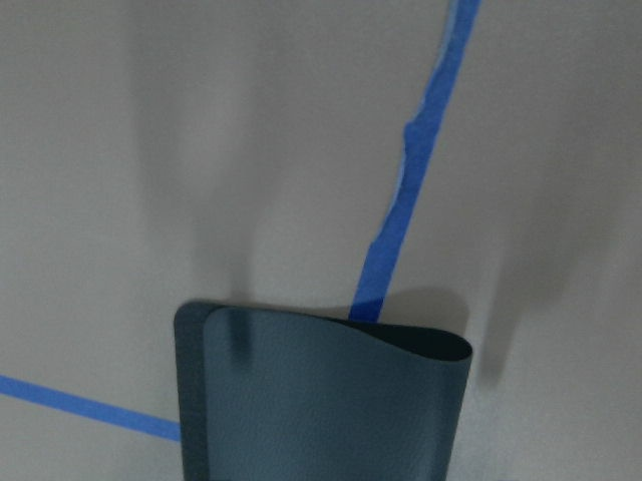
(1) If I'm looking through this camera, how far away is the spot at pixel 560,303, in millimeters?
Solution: 154 millimeters
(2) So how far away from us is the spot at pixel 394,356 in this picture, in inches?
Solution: 6.0 inches
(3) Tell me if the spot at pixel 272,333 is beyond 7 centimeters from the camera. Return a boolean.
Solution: true
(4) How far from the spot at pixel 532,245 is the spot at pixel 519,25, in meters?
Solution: 0.065 meters
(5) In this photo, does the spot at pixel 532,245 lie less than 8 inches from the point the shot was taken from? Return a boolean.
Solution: true
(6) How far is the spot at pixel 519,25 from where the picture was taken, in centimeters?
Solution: 12.6 centimeters
